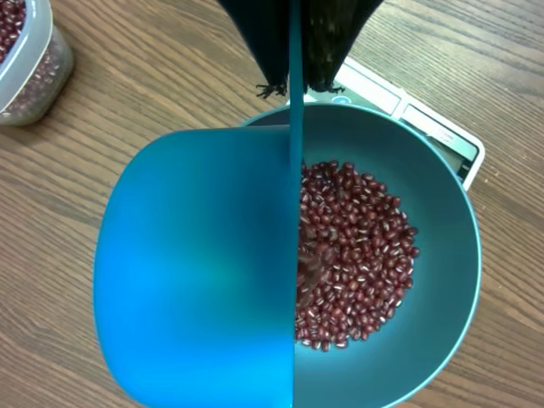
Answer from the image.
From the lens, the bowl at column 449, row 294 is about 0.201 m away.
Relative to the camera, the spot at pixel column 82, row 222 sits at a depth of 0.295 m.
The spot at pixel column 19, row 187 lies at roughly 0.299 m from the camera.
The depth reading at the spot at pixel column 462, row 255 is 0.195 m.
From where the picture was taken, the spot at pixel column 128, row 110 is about 0.301 m away.
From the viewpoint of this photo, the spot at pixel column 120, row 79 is 0.303 m away.
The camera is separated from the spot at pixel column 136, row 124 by 0.300 m.
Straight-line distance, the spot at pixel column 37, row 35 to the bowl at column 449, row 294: 0.293 m.
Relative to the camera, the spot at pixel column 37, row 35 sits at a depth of 0.235 m.
